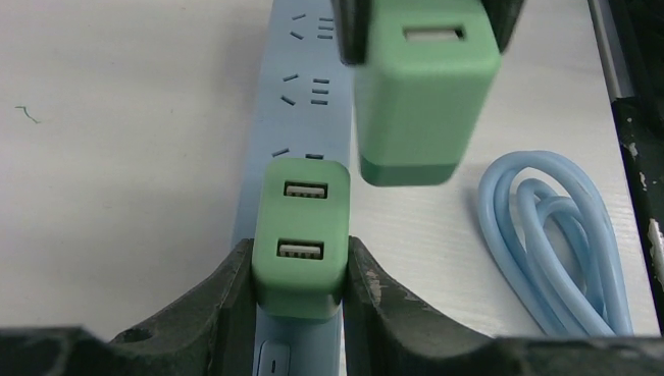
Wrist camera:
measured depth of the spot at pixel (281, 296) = 11.5 centimetres
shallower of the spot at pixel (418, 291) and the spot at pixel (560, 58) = The spot at pixel (418, 291)
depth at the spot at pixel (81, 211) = 19.2 centimetres
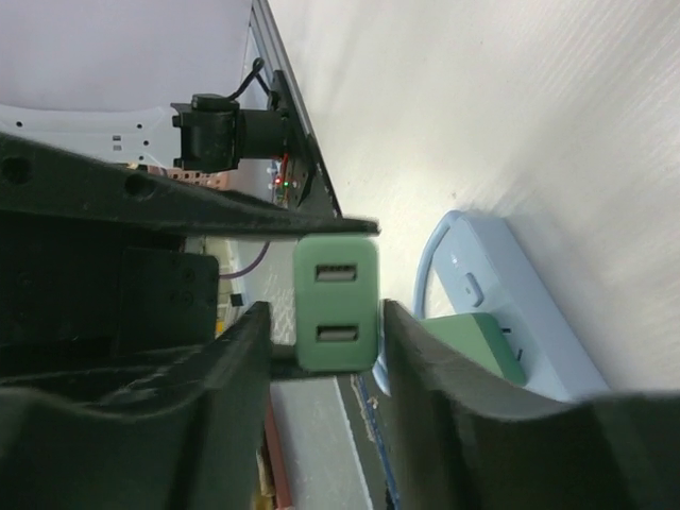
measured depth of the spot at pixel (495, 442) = 4.8 centimetres
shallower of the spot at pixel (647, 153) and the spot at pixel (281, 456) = The spot at pixel (647, 153)
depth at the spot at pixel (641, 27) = 18.5 centimetres
